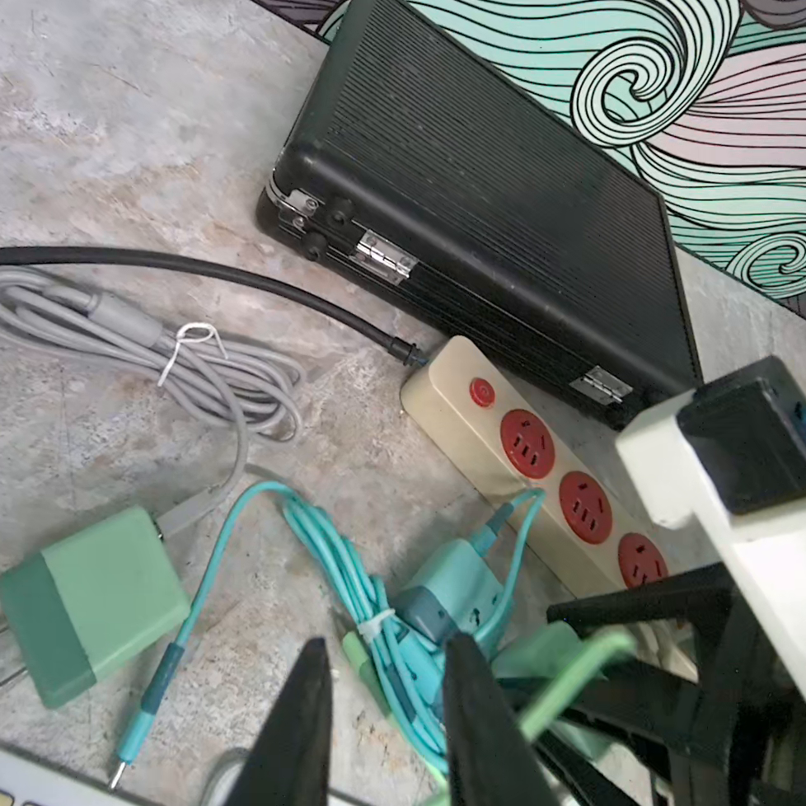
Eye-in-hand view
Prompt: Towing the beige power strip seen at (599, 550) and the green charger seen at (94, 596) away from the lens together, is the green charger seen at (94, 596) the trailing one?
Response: yes

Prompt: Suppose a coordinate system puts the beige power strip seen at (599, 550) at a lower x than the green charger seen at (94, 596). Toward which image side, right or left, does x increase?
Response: left

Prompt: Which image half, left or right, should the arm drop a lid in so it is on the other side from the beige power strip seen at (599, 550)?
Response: left

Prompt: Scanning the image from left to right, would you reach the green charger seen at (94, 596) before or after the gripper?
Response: before

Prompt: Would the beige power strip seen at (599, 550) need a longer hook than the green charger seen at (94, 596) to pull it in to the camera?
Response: yes

